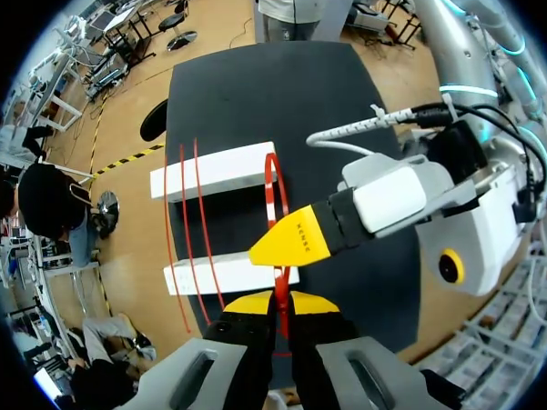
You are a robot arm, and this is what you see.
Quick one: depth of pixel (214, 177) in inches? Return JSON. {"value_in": 14.3}
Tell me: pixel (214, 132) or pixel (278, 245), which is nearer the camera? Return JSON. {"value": "pixel (278, 245)"}
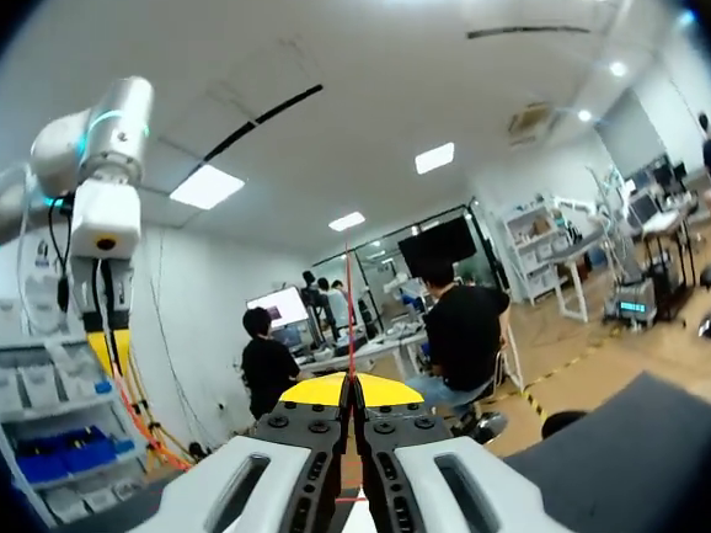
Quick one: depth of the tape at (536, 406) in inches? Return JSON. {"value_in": 48.6}
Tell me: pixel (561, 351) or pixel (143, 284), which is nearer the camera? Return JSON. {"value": "pixel (561, 351)"}
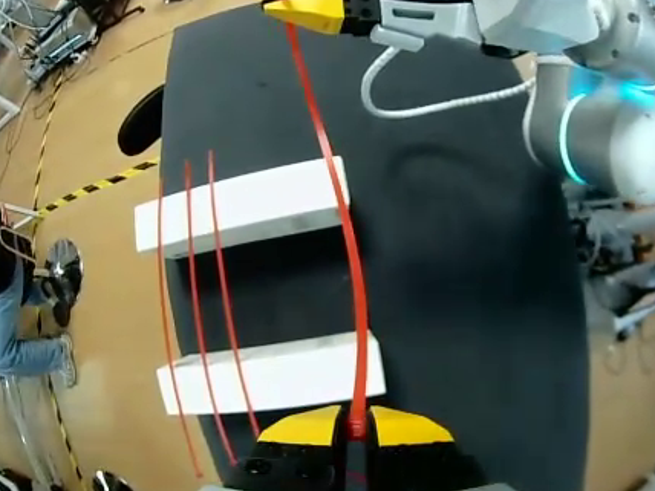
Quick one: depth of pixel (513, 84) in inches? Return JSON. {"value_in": 19.8}
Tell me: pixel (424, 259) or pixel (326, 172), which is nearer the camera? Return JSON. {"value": "pixel (326, 172)"}
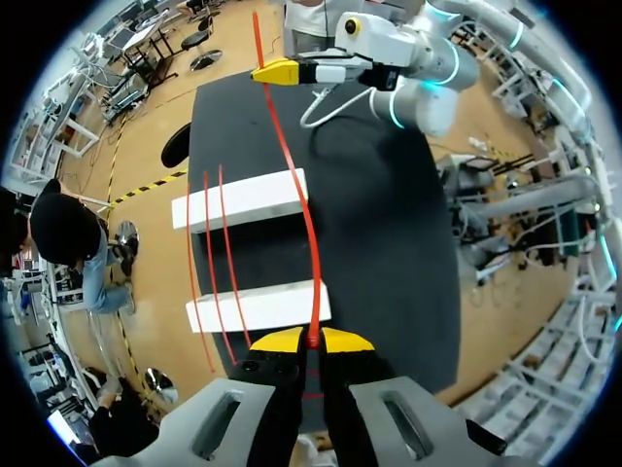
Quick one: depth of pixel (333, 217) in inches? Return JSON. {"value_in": 18.7}
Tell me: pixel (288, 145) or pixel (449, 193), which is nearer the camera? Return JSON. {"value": "pixel (288, 145)"}
